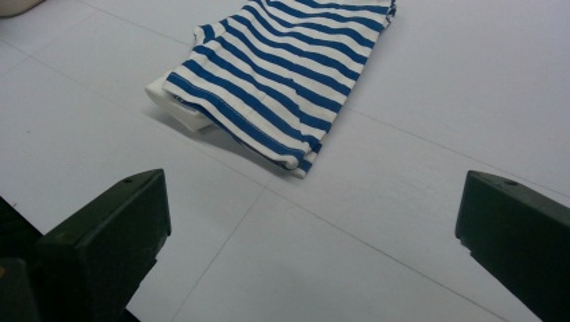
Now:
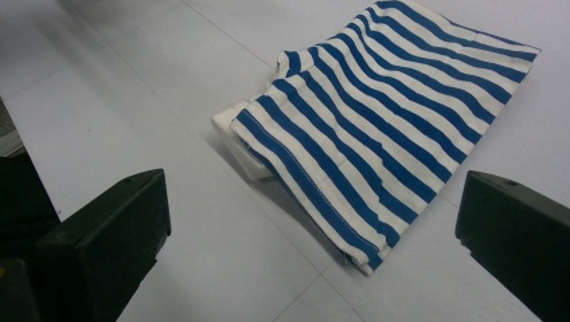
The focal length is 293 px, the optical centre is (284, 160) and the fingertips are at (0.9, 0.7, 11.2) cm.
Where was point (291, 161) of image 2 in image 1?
[220, 103]
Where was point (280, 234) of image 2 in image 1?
[226, 167]
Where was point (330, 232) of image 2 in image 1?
[263, 150]
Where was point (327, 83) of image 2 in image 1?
[239, 43]
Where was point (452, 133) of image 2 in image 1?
[345, 60]
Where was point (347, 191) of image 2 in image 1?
[272, 118]
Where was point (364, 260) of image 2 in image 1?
[294, 161]
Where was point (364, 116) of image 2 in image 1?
[276, 62]
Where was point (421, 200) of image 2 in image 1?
[331, 112]
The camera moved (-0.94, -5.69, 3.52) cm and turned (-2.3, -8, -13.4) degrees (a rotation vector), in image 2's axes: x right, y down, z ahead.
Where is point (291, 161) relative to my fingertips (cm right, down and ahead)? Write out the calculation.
In image 1: (220, 103)
Lens distortion: small
With the camera's turn undone = (220, 103) rotated by (2.3, 8, 13.4) degrees = (277, 83)
Shift in y = 83 - 161 = -78 px
Pixels from centre = 83 - 160 = -77 px
Depth = (focal length * move down - pixels from centre * move ahead) / shift = (293 * (-5.69) - (-77) * 3.52) / (-78) = (-1667.17 - (-271.04)) / (-78) = -1396.13 / (-78) = 17.9 cm
Right of the camera = (x - centre x) * depth / focal length = (291 - 284) * 17.9 / 293 = 0.4 cm
Down from the camera = (y - centre y) * depth / focal length = (161 - 160) * 17.9 / 293 = 0.1 cm
Offset = (right, down, depth) - fingertips = (0.4, 0.1, 17.9) - (0.9, 0.7, 11.2) = (-0.5, -0.6, 6.7) cm
If I closed now, would that point be between the fingertips? no
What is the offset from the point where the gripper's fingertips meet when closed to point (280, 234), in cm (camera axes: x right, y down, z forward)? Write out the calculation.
In image 1: (226, 167)
Lens distortion: small
With the camera's turn undone = (226, 167) rotated by (2.3, 8, 13.4) degrees = (269, 147)
Shift in y = 147 - 234 = -87 px
Pixels from centre = 147 - 160 = -13 px
Depth = (focal length * move down - pixels from centre * move ahead) / shift = (293 * (-5.69) - (-13) * 3.52) / (-87) = (-1667.17 - (-45.76)) / (-87) = -1621.41 / (-87) = 18.6 cm
Right of the camera = (x - centre x) * depth / focal length = (280 - 284) * 18.6 / 293 = -0.3 cm
Down from the camera = (y - centre y) * depth / focal length = (234 - 160) * 18.6 / 293 = 4.7 cm
Offset = (right, down, depth) - fingertips = (-0.3, 4.7, 18.6) - (0.9, 0.7, 11.2) = (-1.2, 4.0, 7.4) cm
If I closed now, would that point be between the fingertips? no
